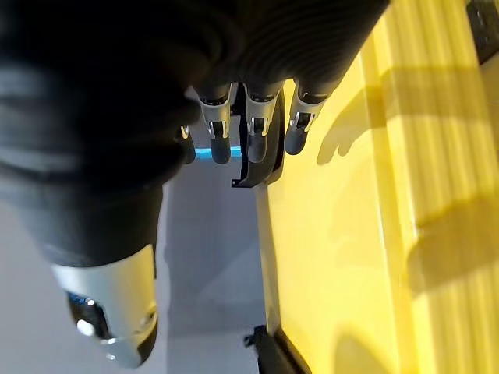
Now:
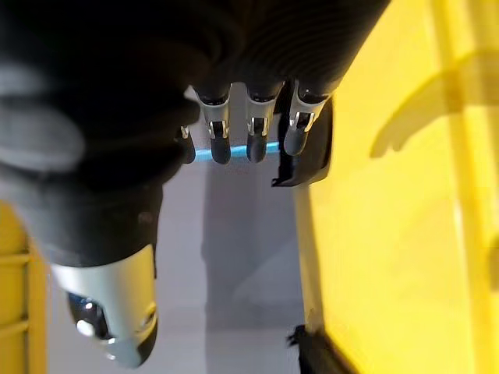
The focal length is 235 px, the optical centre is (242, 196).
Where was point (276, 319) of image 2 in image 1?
[240, 320]
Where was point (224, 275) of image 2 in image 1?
[187, 279]
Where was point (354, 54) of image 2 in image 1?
on the gripper
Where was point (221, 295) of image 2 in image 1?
[184, 300]
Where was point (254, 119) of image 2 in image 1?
on the gripper
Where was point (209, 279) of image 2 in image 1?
[171, 283]
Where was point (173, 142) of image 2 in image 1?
on the gripper
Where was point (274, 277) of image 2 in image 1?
[238, 279]
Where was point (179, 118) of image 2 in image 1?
on the gripper
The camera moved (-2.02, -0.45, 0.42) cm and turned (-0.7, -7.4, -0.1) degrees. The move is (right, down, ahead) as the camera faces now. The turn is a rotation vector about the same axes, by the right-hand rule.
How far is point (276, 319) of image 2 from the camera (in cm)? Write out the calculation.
In image 1: (240, 320)
Lens distortion: small
Without the rotation = (240, 320) rotated by (0.7, 7.4, 0.1) degrees = (270, 317)
Disparity in x = 270 - 276 = -6 px, too small to triangulate
Depth ≈ 83.6 cm
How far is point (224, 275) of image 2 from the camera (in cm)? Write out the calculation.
In image 1: (187, 279)
Lens distortion: small
Without the rotation = (187, 279) rotated by (0.7, 7.4, 0.1) degrees = (218, 274)
Disparity in x = 218 - 224 = -6 px, too small to triangulate
Depth ≈ 88.7 cm
